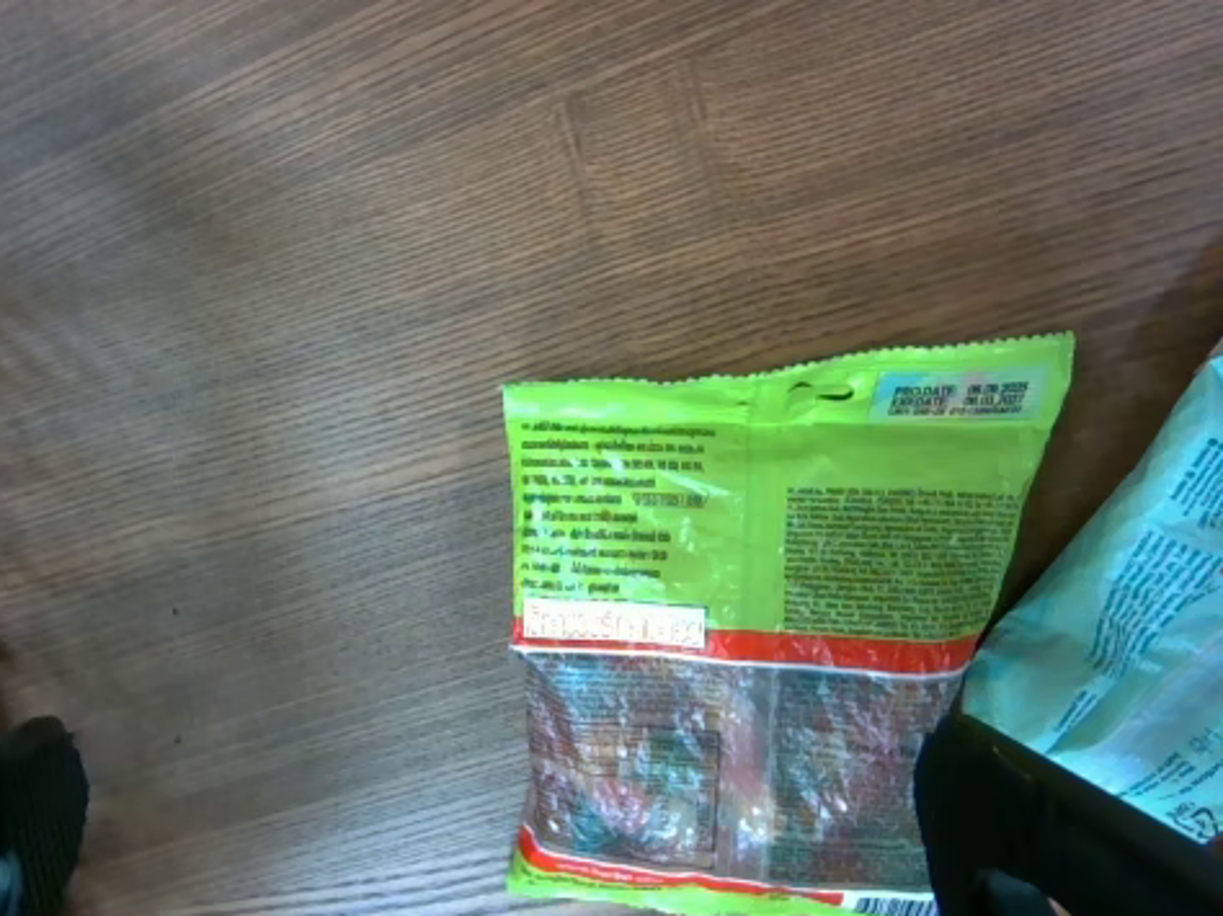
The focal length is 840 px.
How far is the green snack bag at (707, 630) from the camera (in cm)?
22.1
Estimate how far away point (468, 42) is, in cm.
24.0
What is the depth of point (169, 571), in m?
0.274
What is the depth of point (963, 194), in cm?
22.9
